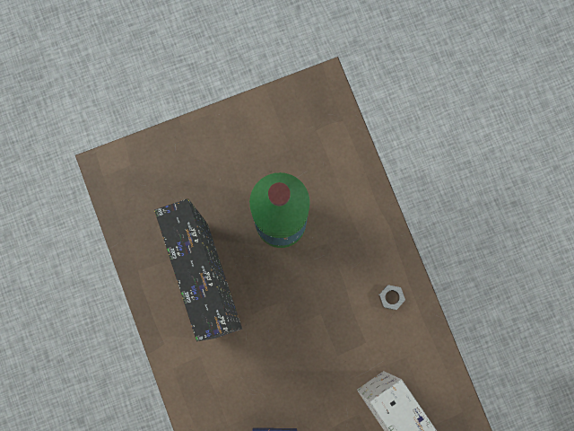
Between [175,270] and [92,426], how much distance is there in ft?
4.079

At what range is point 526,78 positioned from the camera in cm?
231.0

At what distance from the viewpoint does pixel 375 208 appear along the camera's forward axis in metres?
1.392

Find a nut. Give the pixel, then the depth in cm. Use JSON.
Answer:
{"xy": [398, 294], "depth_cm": 135.2}

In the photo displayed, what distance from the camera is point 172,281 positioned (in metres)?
1.374

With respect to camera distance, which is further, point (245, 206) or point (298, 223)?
point (245, 206)

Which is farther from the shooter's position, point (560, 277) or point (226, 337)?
point (560, 277)

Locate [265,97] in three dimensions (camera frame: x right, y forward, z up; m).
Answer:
(-0.039, 1.420, 0.211)

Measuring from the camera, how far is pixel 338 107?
1417 millimetres

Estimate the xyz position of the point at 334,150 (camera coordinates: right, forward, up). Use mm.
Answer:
(83, 1406, 115)

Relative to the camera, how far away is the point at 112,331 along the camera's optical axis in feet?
7.249

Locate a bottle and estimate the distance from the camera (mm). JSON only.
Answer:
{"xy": [280, 209], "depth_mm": 1107}

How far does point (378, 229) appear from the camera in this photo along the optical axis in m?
1.387

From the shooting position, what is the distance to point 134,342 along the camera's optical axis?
86.82 inches

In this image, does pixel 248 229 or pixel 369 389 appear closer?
pixel 369 389

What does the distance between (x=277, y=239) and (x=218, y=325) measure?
0.685 ft

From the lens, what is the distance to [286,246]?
1.369 meters

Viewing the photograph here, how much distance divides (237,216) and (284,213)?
0.940 feet

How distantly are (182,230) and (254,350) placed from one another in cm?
33.9
